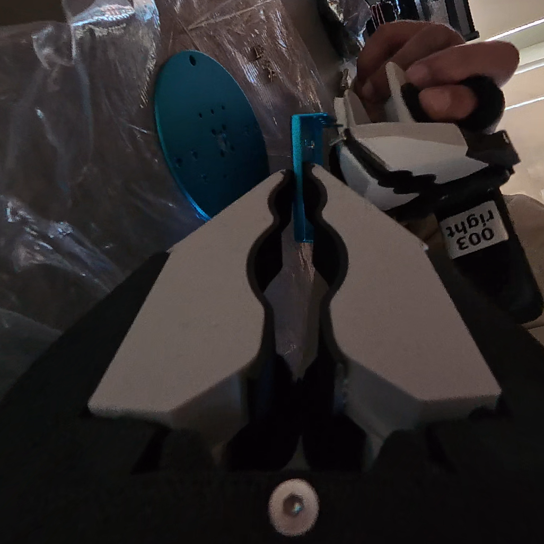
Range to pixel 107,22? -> I'd estimate 133 mm.
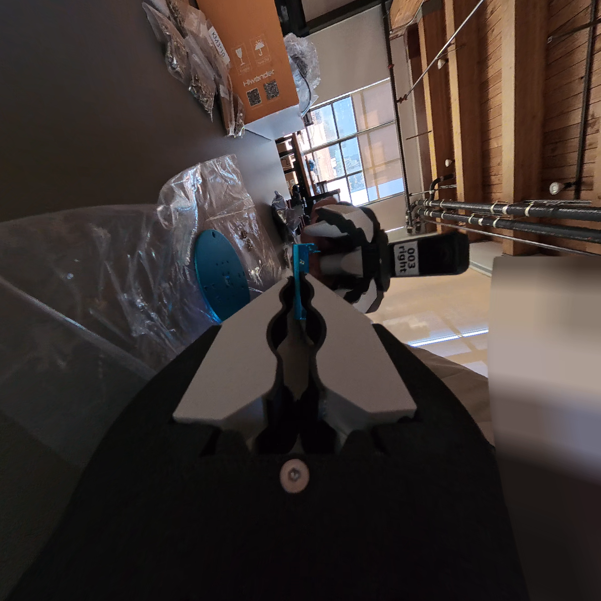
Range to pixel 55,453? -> I'd estimate 70 mm.
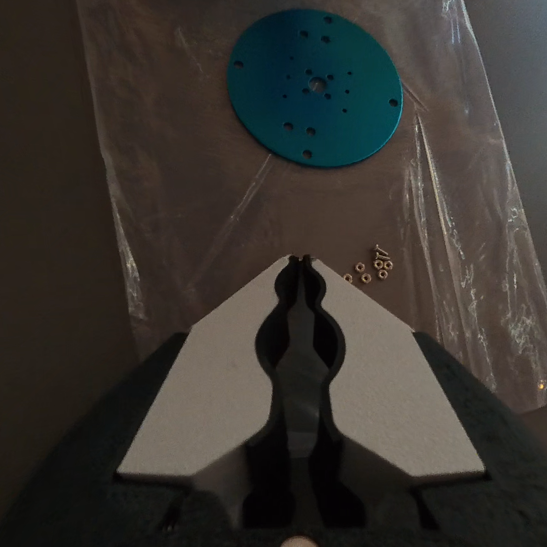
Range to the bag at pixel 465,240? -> I'd estimate 164 mm.
